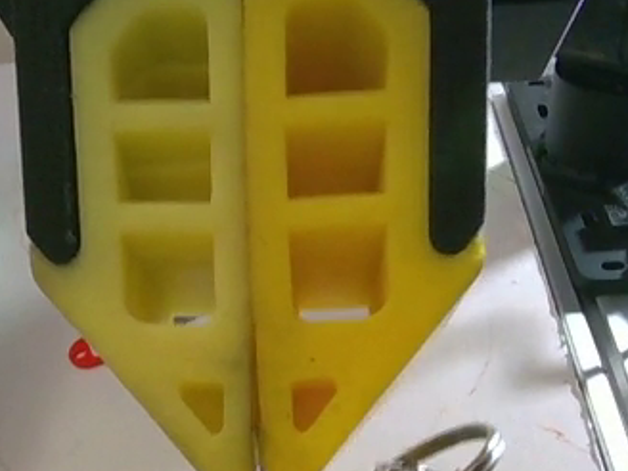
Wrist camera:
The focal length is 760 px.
The spot at [427, 326] lies at roughly 8.1 cm from the camera.
Comparing the spot at [79, 456] with the spot at [213, 192], the nearer to the camera is the spot at [213, 192].
The spot at [41, 376] appears at a camera distance of 36.2 cm.
